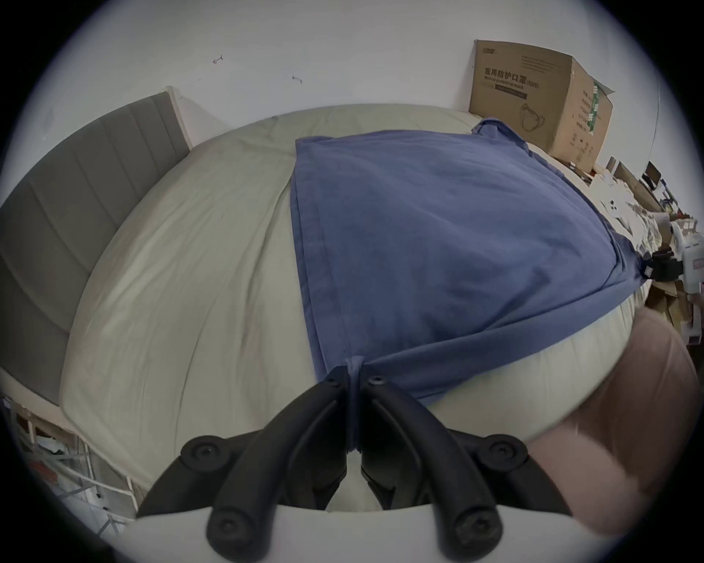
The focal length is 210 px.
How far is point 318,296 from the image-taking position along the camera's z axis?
0.154 meters

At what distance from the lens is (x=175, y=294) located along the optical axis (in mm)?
164

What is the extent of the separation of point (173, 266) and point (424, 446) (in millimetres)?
283

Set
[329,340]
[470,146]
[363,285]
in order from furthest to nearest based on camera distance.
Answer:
[470,146], [363,285], [329,340]

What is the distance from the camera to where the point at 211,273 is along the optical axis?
17.6 cm

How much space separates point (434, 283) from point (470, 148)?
352mm

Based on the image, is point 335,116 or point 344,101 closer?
point 335,116

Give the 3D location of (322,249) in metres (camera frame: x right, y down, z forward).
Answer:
(-0.026, -0.029, 0.182)

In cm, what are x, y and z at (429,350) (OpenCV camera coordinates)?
(4.8, 4.2, 12.0)

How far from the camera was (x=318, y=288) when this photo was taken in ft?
0.518

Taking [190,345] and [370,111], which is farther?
[370,111]

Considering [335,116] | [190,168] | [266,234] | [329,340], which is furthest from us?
[335,116]

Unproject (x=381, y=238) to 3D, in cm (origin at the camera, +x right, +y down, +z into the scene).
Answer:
(2.7, -4.0, 18.3)

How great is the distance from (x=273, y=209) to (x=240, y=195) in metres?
0.086

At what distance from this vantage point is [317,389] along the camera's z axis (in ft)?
0.265

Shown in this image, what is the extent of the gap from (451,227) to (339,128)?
43.6 centimetres

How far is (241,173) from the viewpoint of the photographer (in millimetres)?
309

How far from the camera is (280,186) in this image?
259mm

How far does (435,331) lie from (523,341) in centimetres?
7.5

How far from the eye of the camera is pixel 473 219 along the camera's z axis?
192 millimetres

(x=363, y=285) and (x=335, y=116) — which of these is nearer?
(x=363, y=285)

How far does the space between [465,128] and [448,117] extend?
0.180 meters

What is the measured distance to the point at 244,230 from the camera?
20.9 cm
